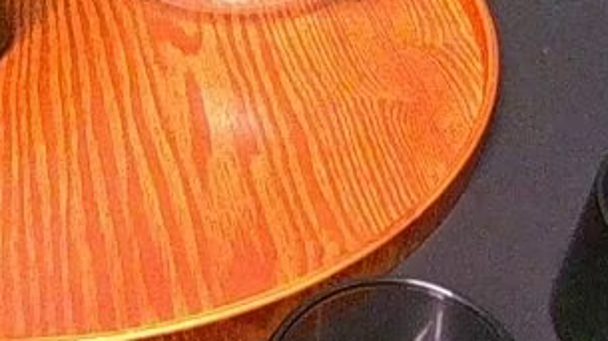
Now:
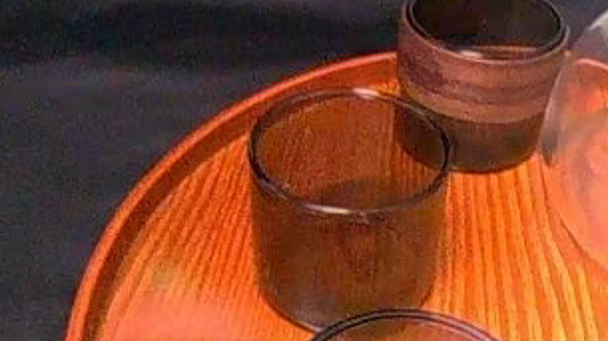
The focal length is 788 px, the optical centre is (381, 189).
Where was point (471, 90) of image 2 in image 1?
out of view
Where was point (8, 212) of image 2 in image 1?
out of view
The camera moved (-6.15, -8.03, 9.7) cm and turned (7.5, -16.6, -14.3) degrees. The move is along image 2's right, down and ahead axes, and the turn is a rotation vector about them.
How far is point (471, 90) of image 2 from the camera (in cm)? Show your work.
Same point in image 1: out of view, so can't triangulate
Depth: about 31.8 cm
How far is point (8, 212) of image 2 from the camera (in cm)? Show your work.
Same point in image 1: out of view, so can't triangulate
Depth: about 31.8 cm
